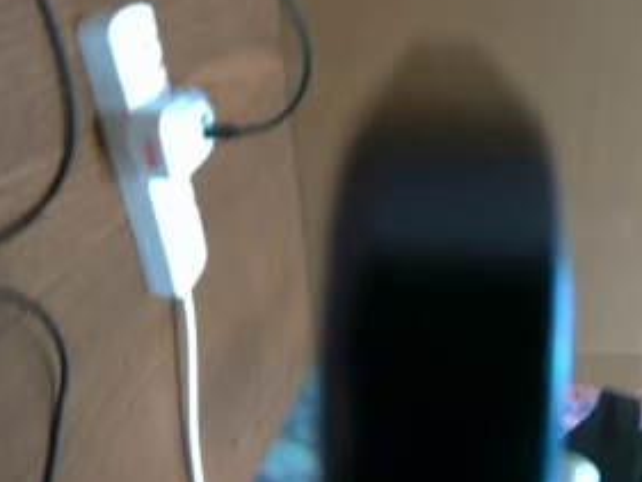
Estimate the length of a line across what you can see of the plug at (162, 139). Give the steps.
Physical span ≈ 19.8 cm
Endpoints: (123, 9), (202, 268)
Span in the image = √((202 - 123)² + (268 - 9)²) = 271 px
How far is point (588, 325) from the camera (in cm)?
89.0
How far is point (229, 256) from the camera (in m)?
0.690
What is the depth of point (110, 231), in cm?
49.7
